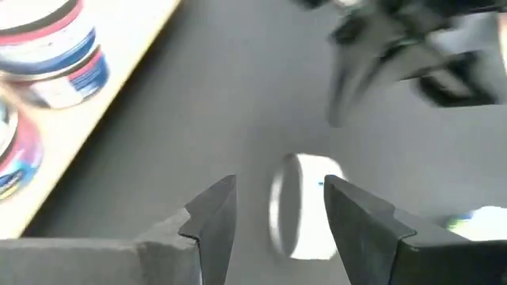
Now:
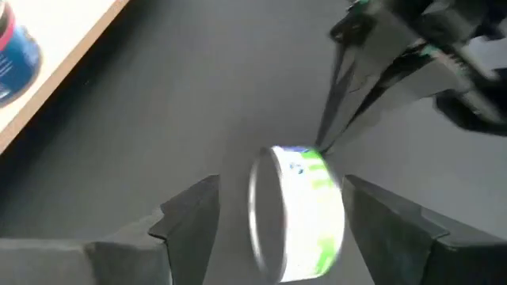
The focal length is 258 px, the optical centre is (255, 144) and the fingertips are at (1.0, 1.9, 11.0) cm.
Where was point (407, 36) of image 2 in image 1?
[392, 31]
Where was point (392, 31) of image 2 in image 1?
[380, 29]
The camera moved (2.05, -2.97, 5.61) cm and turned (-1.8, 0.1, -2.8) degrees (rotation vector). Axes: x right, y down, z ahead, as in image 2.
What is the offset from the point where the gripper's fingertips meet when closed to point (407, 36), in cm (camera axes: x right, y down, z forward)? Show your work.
Match in image 1: (392, 31)
Lens distortion: small
Without the rotation = (392, 31) rotated by (1.8, -0.1, 2.8) degrees = (399, 28)
Disparity in x = 399 - 407 = -8 px, too small to triangulate
Depth by eye ≈ 12.6 cm
Right of the camera = (x - centre x) * depth / focal length = (407 - 255) * 12.6 / 258 = 7.4 cm
Down from the camera = (y - centre y) * depth / focal length = (36 - 144) * 12.6 / 258 = -5.3 cm
Offset = (right, down, depth) - fingertips = (7.4, -5.3, 12.6) - (1.0, 1.9, 11.0) = (6.4, -7.2, 1.6) cm
Between the fingers? no
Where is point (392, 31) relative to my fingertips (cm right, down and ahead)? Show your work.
Match in image 1: (380, 29)
Lens distortion: small
Without the rotation = (380, 29) rotated by (1.8, -0.1, 2.8) degrees = (387, 26)
Disparity in x = 387 - 392 = -5 px, too small to triangulate
Depth by eye ≈ 12.7 cm
Right of the camera = (x - centre x) * depth / focal length = (392 - 255) * 12.7 / 258 = 6.7 cm
Down from the camera = (y - centre y) * depth / focal length = (31 - 144) * 12.7 / 258 = -5.6 cm
Offset = (right, down, depth) - fingertips = (6.7, -5.6, 12.7) - (1.0, 1.9, 11.0) = (5.7, -7.5, 1.7) cm
Between the fingers? no
